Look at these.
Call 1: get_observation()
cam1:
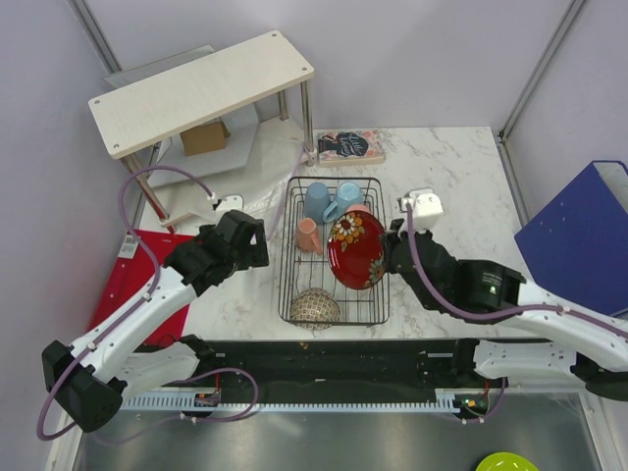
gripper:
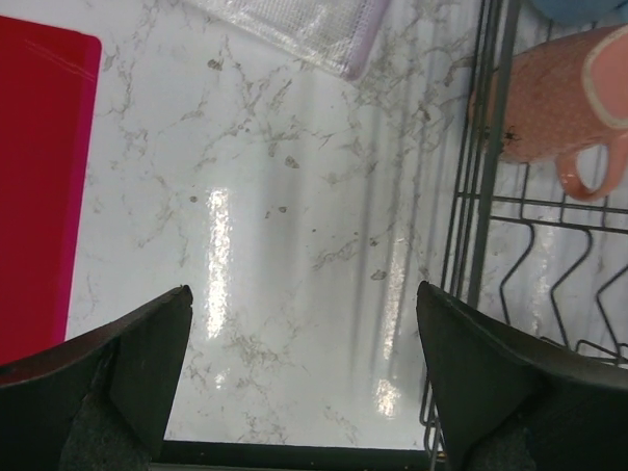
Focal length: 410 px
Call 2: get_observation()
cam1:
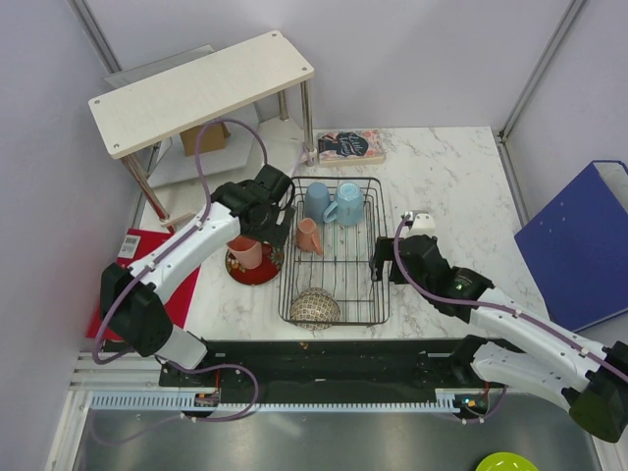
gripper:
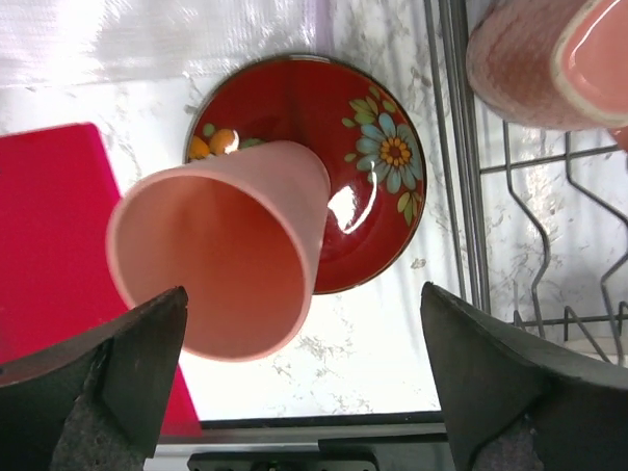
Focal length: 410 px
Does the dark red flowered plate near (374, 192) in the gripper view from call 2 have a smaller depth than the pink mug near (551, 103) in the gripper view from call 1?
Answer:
No.
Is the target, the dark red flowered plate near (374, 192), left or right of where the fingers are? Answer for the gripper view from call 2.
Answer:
right
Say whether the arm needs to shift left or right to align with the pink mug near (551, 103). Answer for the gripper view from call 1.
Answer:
right
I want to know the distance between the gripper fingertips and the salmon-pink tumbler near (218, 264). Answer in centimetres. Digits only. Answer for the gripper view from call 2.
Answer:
8.1
